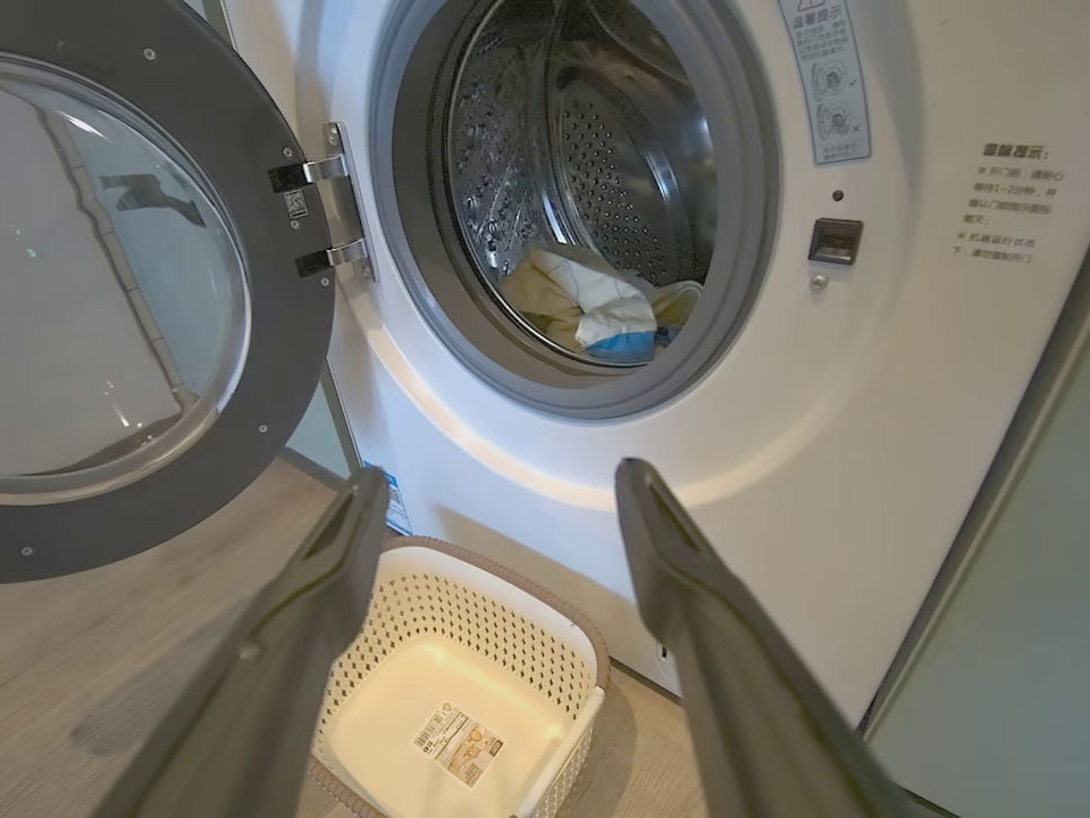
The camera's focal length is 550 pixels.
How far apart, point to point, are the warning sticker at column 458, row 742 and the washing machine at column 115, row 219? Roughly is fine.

546 millimetres

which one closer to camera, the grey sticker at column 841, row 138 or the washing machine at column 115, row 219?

the grey sticker

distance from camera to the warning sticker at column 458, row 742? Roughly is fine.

550 millimetres

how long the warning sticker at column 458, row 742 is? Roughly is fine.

76 millimetres

